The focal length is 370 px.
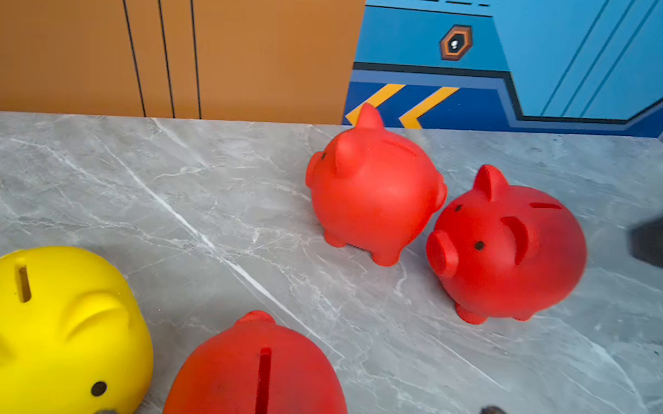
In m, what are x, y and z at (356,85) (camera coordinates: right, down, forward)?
(0.031, -0.157, 0.520)

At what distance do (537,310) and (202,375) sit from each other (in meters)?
0.26

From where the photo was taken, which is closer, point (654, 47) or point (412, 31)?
point (412, 31)

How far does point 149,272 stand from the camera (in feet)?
1.01

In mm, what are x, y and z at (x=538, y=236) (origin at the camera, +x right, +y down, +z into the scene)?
(142, 20, 268)

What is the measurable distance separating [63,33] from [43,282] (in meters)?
0.35

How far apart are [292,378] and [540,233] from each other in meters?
0.20

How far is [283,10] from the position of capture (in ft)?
1.44

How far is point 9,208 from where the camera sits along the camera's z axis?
12.80 inches

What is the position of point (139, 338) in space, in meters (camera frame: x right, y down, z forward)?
(-0.111, 0.070, 0.200)

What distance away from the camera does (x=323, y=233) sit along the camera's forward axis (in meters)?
0.38

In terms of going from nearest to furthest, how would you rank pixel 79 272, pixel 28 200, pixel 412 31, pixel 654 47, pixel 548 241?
pixel 79 272 < pixel 548 241 < pixel 28 200 < pixel 412 31 < pixel 654 47

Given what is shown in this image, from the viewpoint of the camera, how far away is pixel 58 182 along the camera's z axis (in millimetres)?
359

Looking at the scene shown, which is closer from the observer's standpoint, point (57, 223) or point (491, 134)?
point (57, 223)

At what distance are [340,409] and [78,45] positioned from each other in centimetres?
46.4

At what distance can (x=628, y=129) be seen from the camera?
68.4 cm

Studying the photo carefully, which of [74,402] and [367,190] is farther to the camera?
[367,190]

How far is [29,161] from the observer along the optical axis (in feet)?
1.22

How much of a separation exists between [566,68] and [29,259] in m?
0.68

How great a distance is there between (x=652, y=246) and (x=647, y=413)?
0.649 ft

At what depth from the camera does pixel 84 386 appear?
0.540ft

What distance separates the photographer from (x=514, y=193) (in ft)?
1.00

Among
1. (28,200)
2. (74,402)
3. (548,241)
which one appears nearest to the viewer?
(74,402)
